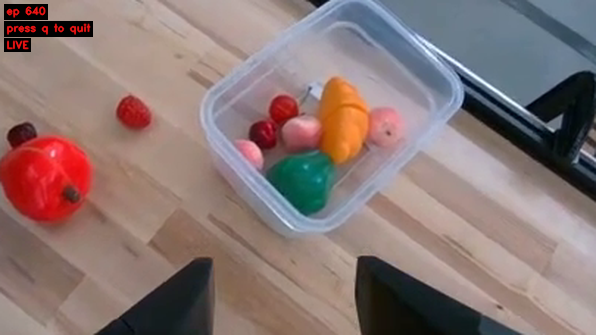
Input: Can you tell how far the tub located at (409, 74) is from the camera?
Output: Approx. 0.387 m.
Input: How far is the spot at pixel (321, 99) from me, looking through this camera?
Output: Approx. 0.406 m.
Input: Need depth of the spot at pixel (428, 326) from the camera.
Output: Approx. 0.073 m.
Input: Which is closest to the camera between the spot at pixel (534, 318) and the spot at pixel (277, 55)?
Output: The spot at pixel (277, 55).
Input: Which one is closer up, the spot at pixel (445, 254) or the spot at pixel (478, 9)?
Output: The spot at pixel (445, 254).
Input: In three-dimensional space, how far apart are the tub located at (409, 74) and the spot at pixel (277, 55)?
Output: Approx. 0.109 m.
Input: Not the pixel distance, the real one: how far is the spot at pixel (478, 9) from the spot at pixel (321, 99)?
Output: Approx. 1.579 m.
